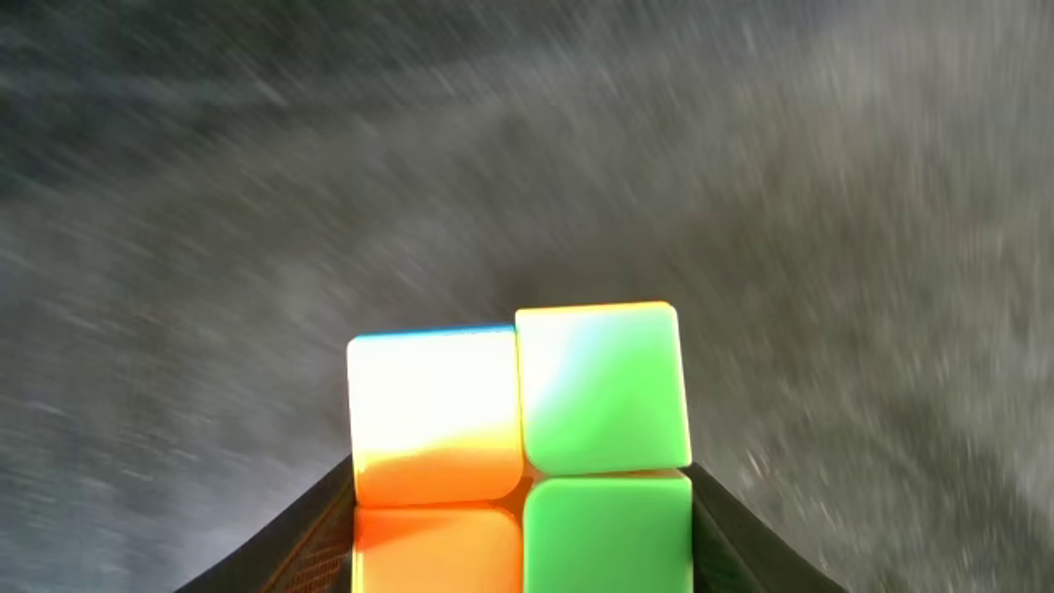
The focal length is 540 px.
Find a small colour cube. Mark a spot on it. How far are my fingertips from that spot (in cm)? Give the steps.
Where the fingertips would meet: pixel (525, 467), depth ≈ 9.9 cm
Small colour cube: pixel (601, 381), depth ≈ 9.1 cm
Forward = object depth - fingertip depth = 9.1 - 9.9 = -0.8 cm
Right of the fingertips ≈ 1.3 cm
Down from the fingertips ≈ -1.7 cm
Straight-line distance = √(forward² + right² + down²) = √((-0.8)² + 1.3² + (-1.7)²) = 2.3 cm
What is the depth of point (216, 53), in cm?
21.4
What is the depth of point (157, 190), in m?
0.202
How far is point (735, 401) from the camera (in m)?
0.184
